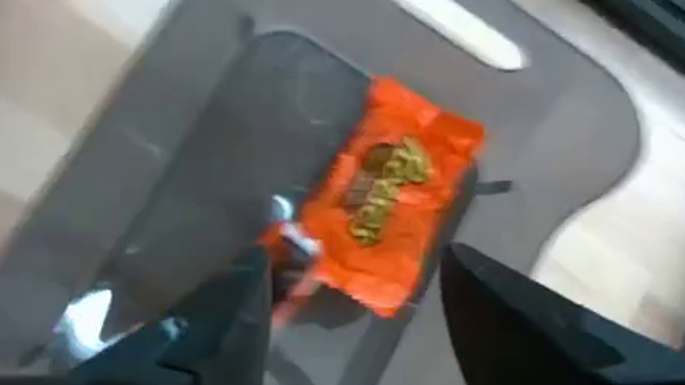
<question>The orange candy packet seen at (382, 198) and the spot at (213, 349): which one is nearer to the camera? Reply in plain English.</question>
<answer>Measured from the camera, the closer of the orange candy packet seen at (382, 198) and the spot at (213, 349) is the spot at (213, 349).</answer>
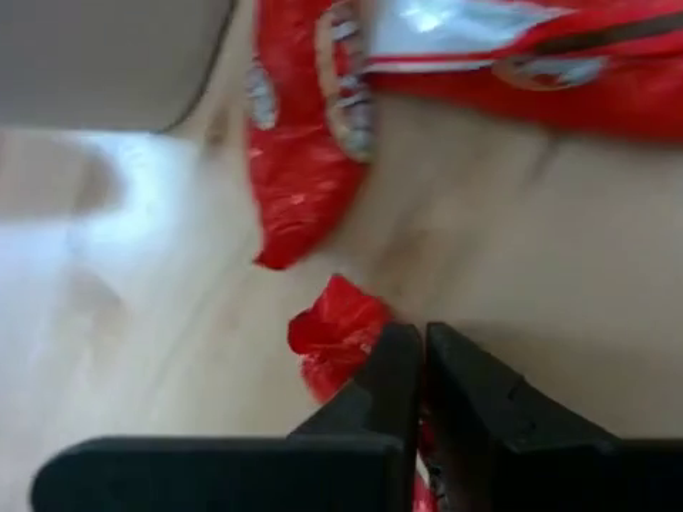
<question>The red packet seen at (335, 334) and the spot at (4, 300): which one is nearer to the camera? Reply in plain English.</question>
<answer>Measured from the camera, the closer of the red packet seen at (335, 334) and the spot at (4, 300) is the red packet seen at (335, 334).</answer>
